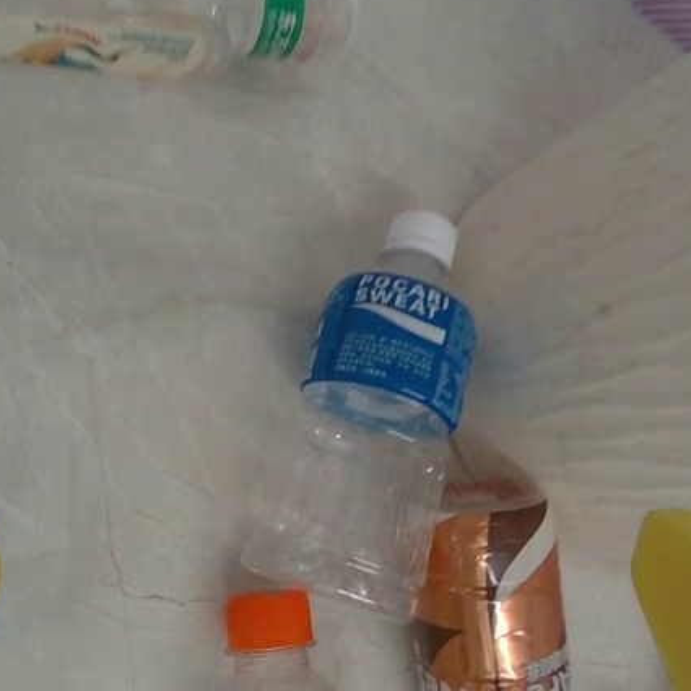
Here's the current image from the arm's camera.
When the orange-capped bottle near (x=270, y=626) is spotted before the green-capped bottle near (x=124, y=17) during a straight side-to-side glance across the photo, toward which side, left or right, is the glance moving?
left
A caption banner slides in from one edge of the photo. From which edge, top or bottom, must it come to cover the orange-capped bottle near (x=270, y=626) before the blue-labelled bottle near (x=384, y=382)?
bottom
Which way should the gripper move sideways to back away from the green-capped bottle near (x=124, y=17), right or left, from the camera's view?
right
A scanner reads this picture one horizontal line at a time, beginning with the top line. Which of the green-capped bottle near (x=124, y=17) or the brown-labelled bottle near (x=490, y=602) does it reach first?
the green-capped bottle
